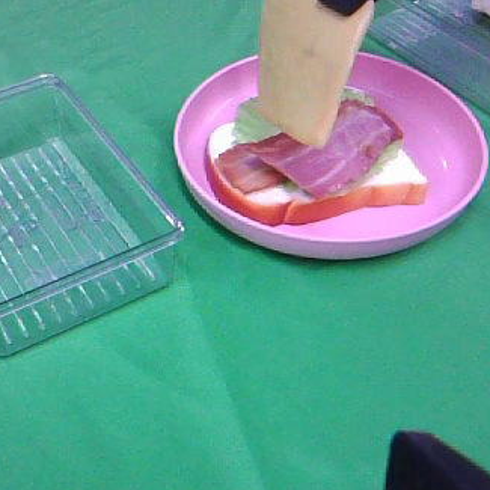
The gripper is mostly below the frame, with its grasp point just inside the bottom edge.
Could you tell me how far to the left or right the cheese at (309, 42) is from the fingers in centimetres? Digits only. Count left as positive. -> -9.3
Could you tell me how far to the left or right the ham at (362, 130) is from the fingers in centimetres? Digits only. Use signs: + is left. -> -15.1
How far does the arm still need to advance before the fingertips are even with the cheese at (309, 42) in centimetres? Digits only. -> 33.5
